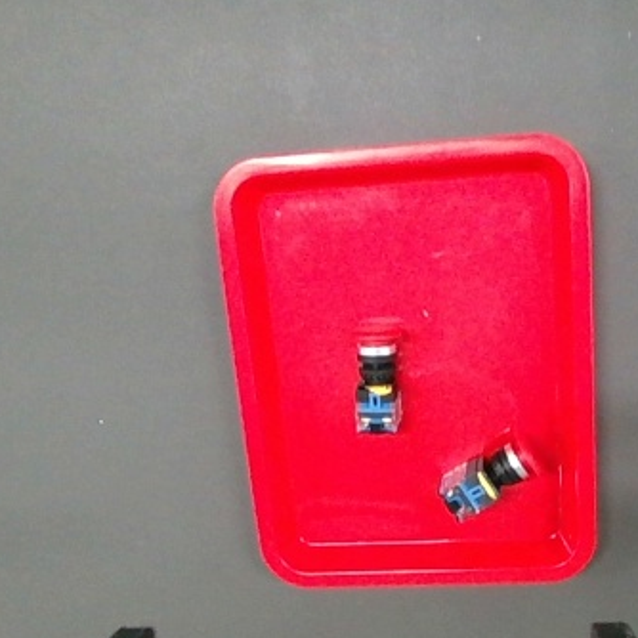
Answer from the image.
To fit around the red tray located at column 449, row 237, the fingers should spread 10 in.
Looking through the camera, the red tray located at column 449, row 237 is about 21 in away.
